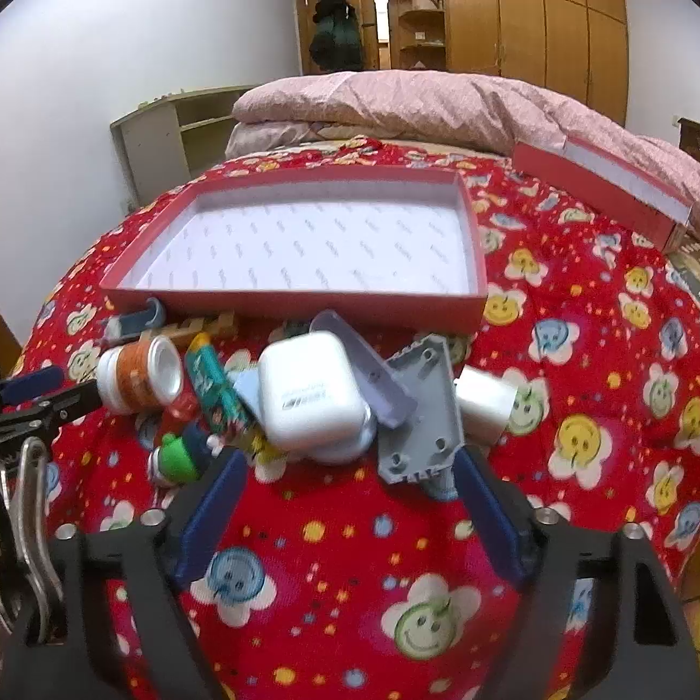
> If a box is put right beside the green toy on its right-hand side in the picture, is it horizontally closer to the box lid than the green toy is?
Yes.
> If the photo is rotated 180 degrees, on which side of the teal tube does the box lid appear, right or left?
Left.
> Does the teal tube lie within pixel columns width / 2 to width?
No.
